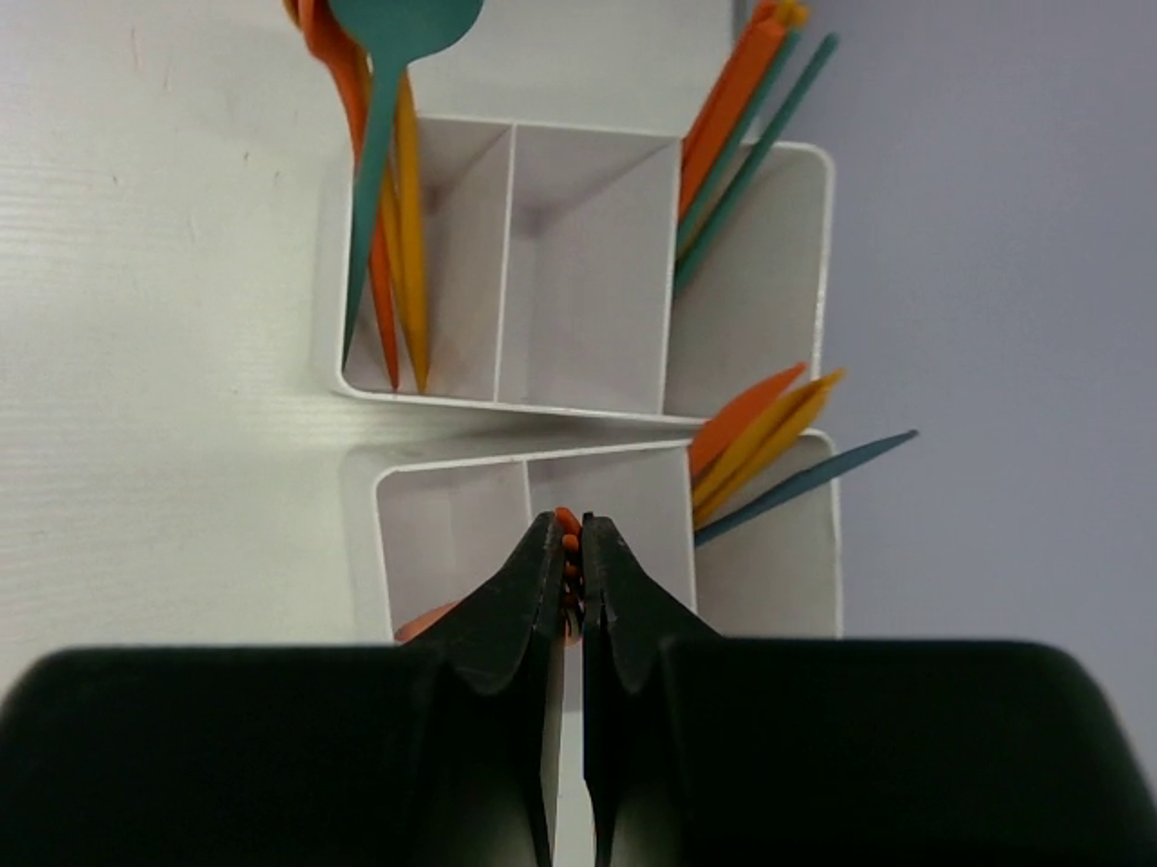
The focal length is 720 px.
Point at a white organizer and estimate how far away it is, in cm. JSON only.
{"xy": [555, 320], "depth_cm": 30.8}
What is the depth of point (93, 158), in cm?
25.2
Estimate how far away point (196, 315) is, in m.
0.270
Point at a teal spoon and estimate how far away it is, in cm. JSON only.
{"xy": [400, 31], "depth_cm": 19.3}
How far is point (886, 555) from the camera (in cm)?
36.8
